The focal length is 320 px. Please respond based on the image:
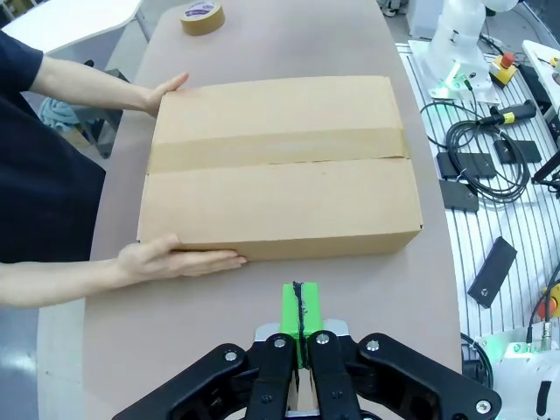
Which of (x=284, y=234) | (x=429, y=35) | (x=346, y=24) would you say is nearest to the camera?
(x=284, y=234)

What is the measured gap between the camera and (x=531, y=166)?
62.6 centimetres

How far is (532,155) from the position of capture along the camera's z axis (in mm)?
629

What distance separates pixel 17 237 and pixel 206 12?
2.069ft

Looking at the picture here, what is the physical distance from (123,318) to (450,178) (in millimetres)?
702

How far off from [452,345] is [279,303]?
26.7cm

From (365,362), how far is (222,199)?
0.314 meters

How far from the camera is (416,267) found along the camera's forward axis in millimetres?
436

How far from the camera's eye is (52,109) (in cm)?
143.3

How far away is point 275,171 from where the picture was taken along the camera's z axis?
39.5cm

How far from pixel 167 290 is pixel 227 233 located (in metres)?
0.167

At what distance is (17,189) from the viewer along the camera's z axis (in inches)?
14.85

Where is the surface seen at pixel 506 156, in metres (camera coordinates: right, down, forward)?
(0.566, -0.143, 0.634)

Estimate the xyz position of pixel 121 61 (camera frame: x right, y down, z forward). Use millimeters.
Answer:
(-1181, -1144, 1985)

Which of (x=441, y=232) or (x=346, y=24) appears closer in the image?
(x=441, y=232)

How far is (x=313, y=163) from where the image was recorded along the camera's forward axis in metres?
0.395

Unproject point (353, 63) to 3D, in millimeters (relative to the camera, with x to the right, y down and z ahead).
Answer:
(155, -311, 592)

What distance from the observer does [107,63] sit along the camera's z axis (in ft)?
6.620

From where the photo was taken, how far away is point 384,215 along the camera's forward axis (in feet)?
1.187

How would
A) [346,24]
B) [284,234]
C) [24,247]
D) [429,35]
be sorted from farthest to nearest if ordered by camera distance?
[429,35], [346,24], [24,247], [284,234]

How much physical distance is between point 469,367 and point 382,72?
0.602 metres

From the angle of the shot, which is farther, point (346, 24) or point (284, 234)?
point (346, 24)

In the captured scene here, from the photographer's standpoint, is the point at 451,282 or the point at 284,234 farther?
the point at 451,282
